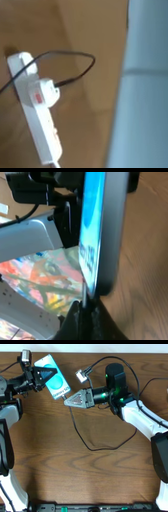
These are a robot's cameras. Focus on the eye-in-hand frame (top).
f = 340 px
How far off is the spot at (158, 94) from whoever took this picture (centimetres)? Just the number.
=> 8.8
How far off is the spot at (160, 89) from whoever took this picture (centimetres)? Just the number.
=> 8.9
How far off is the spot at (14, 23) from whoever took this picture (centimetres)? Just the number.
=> 71.3
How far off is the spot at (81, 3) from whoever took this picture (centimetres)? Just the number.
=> 103.5
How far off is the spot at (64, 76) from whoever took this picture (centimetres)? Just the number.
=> 92.0
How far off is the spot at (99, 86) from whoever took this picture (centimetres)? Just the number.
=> 105.9
